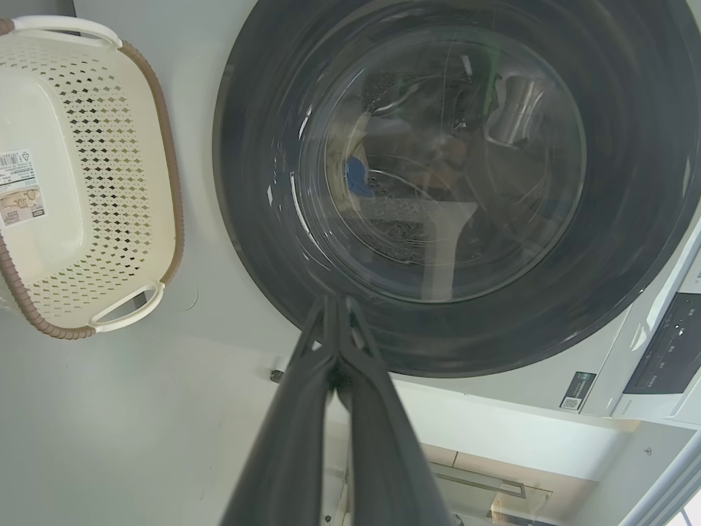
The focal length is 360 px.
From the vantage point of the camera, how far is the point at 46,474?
0.47 metres

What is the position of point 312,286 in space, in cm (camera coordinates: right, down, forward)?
(-5.2, 3.1, 47.0)

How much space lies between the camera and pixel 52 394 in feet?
1.60

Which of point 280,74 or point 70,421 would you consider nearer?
point 280,74

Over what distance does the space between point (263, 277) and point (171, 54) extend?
276 mm

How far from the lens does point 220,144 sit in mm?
387

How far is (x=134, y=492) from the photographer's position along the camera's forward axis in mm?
665

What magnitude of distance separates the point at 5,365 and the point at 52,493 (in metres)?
0.23

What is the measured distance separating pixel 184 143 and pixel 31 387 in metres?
0.41

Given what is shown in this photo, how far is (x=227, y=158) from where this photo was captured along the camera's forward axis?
0.39m

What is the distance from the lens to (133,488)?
66.1 cm

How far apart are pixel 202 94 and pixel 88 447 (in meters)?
0.60

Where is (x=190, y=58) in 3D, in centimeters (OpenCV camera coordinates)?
(-18.1, -23.1, 39.4)

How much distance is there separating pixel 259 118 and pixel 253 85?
3.2 centimetres

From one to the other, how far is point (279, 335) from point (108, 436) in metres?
0.41

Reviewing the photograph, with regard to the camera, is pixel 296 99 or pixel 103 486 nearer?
pixel 296 99

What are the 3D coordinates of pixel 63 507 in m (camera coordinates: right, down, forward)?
(-0.456, 0.389, 0.502)

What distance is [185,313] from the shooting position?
20.20 inches

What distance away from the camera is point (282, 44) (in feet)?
1.16

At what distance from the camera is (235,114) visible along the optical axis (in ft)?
1.24
